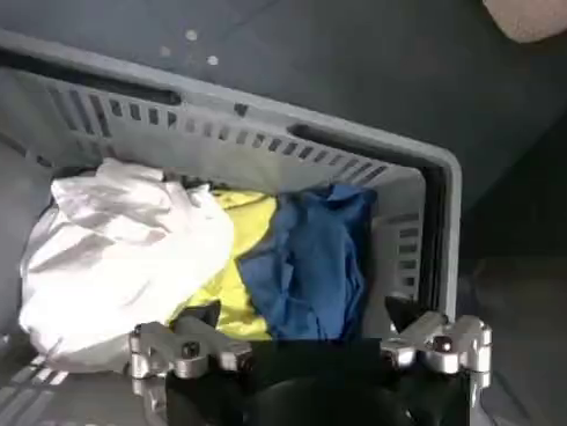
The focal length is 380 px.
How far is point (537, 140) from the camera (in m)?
0.723
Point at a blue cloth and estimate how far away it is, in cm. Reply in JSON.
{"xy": [301, 270], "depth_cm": 44.0}
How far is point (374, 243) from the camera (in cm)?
43.9
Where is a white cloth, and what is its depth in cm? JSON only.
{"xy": [131, 241], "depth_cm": 38.7}
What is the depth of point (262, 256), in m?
0.453
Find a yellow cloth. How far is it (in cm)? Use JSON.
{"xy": [249, 207], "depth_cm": 46.3}
